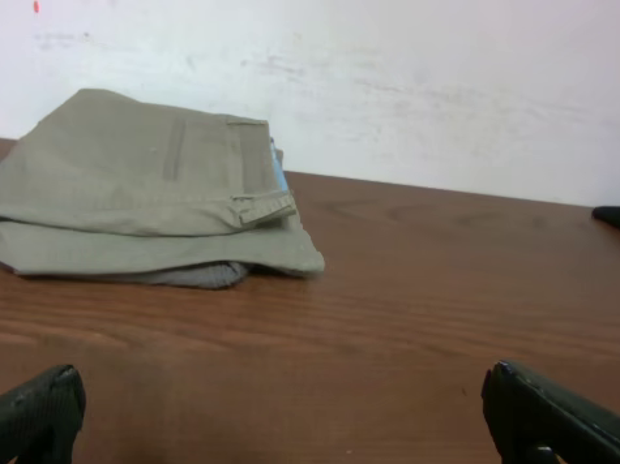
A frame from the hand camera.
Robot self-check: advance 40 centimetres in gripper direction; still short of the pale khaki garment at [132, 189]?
no
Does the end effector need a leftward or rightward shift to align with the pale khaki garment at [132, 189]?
For the pale khaki garment at [132, 189], it's left.
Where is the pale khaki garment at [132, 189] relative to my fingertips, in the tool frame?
Go 13.7 centimetres to the left, 5.8 centimetres down and 28.8 centimetres forward.
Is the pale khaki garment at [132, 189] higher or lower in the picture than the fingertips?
In the picture, the pale khaki garment at [132, 189] appears higher than the fingertips.
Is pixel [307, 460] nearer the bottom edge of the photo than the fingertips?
Yes.
